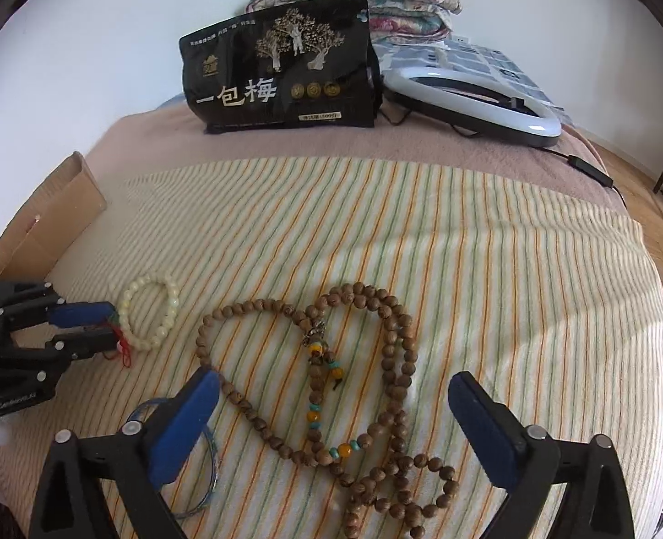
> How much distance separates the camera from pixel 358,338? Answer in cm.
13.6 centimeters or so.
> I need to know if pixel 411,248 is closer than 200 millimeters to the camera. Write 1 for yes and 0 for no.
1
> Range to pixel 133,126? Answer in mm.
448 millimeters.
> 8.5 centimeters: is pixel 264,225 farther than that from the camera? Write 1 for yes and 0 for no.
1
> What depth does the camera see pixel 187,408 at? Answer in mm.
Looks like 72 millimeters.
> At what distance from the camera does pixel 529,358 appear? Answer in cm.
Looks like 11.6 centimeters.
